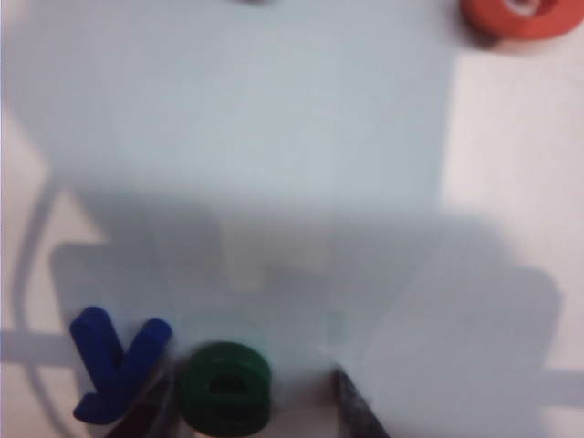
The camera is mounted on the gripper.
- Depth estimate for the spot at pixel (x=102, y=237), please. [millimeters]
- 93 mm, roughly.
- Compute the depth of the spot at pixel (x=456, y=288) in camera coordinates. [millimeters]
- 90 mm from the camera.
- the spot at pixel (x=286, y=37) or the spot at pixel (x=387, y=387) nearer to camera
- That's the spot at pixel (x=286, y=37).
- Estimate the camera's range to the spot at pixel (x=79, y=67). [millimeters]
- I'd estimate 80 mm.
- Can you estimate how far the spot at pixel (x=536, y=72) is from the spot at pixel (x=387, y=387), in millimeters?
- ~75 mm
